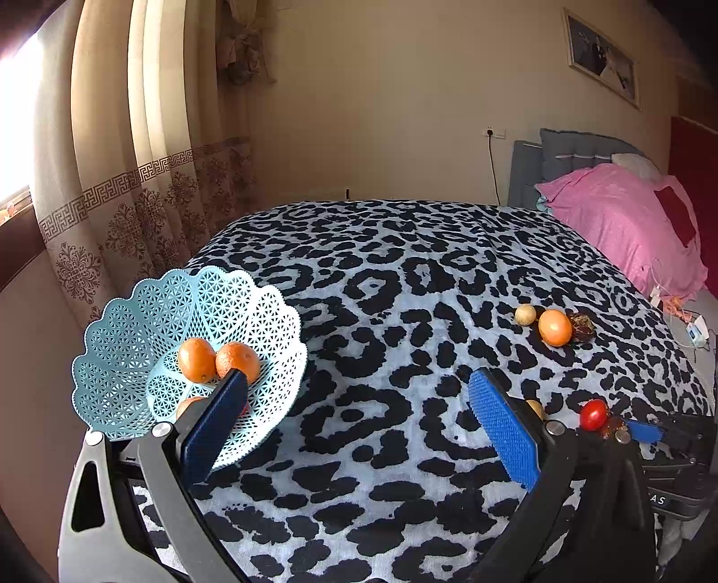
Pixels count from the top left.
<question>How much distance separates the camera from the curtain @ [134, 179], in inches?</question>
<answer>Approximately 19 in.</answer>
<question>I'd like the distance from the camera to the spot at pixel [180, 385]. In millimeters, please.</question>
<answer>Approximately 207 mm.</answer>
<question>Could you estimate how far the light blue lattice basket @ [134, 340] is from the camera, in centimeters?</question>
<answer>Approximately 21 cm.</answer>
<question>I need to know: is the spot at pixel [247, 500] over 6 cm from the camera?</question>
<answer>Yes.</answer>
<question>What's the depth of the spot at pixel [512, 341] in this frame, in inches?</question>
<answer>Approximately 10 in.</answer>
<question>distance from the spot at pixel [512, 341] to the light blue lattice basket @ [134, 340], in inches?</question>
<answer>Approximately 16 in.</answer>
